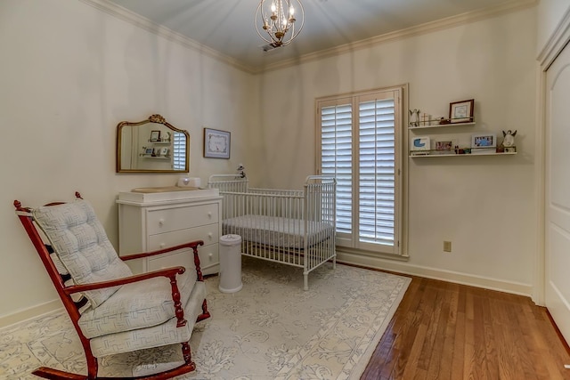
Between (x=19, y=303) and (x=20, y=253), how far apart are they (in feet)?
1.26

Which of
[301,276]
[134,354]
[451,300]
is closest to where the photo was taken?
[134,354]

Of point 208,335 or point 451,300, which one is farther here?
point 451,300

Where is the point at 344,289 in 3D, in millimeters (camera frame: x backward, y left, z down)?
(-2674, -571, 962)

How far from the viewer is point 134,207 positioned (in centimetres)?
244

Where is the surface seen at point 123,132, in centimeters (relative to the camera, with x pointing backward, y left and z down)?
(-266, 155, -56)

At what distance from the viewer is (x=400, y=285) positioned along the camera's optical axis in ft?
9.11

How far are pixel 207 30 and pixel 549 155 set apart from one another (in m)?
3.41

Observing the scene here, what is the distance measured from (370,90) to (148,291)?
117 inches

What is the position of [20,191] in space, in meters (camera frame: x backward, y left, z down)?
(-2.09, 1.99, 0.01)

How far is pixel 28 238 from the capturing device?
215 centimetres

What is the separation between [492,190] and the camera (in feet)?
8.73

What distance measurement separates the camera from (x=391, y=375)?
1.54 metres

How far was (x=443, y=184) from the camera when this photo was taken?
9.47 feet

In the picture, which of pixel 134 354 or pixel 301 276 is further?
pixel 301 276

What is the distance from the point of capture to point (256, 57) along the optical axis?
3.74m

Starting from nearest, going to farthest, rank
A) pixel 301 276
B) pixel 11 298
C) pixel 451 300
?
pixel 11 298 < pixel 451 300 < pixel 301 276

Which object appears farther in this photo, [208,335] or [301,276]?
[301,276]

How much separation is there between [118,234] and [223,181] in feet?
4.38

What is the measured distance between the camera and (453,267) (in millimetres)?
2863

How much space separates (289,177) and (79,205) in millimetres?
2519

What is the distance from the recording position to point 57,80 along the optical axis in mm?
2248

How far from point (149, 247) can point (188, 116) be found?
162 centimetres
